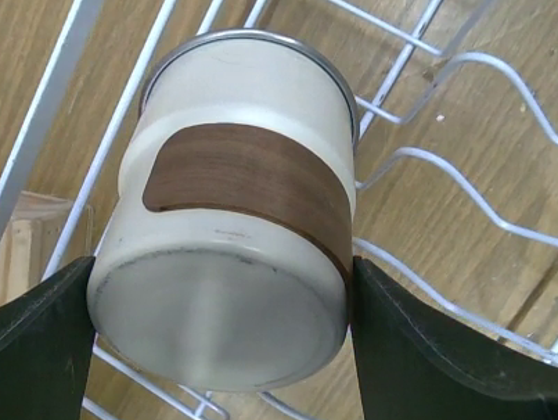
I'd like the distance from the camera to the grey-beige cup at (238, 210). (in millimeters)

119 millimeters

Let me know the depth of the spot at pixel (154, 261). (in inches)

4.6 inches

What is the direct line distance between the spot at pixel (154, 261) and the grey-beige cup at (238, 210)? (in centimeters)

2.1 centimeters

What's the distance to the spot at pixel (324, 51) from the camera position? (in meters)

0.240 meters

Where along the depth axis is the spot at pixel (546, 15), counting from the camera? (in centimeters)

22.2 centimeters

